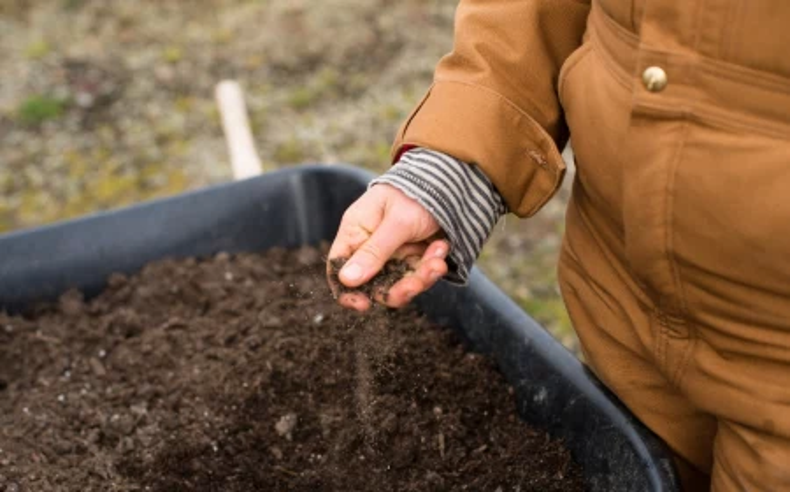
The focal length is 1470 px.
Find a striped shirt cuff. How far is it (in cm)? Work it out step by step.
Position in the image: (450, 202)
Edge pixels: (411, 150), (481, 248)
Apparent size = sqrt((481 - 411)^2 + (248 - 150)^2) = 120 px
Physical size ≈ 9.5 cm
Depth = focal length * physical size / apparent size = 1470 * 9.5 / 120 = 116.4 cm
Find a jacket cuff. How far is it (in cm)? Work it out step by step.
Position in the image: (487, 141)
Edge pixels: (420, 102), (560, 183)
Apparent size = sqrt((560 - 420)^2 + (183 - 102)^2) = 162 px
Physical size ≈ 13.0 cm
Depth = focal length * physical size / apparent size = 1470 * 13.0 / 162 = 118.0 cm
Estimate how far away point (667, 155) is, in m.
1.022
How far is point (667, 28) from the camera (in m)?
1.003
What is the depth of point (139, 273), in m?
1.569
